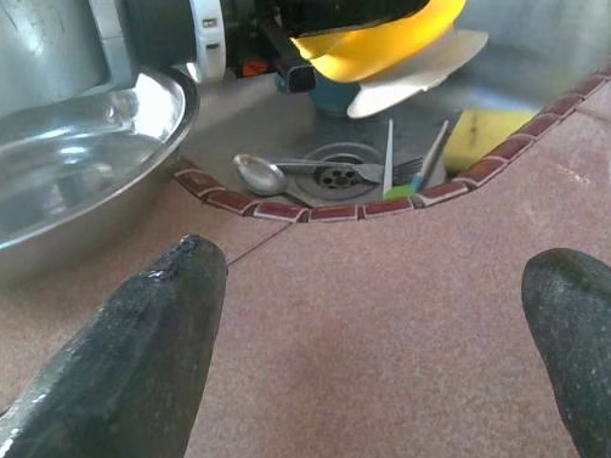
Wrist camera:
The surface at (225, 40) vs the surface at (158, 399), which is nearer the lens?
The surface at (158, 399).
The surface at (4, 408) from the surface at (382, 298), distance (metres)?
Approximately 0.106 m.
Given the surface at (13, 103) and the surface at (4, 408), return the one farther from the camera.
The surface at (13, 103), I'd say.
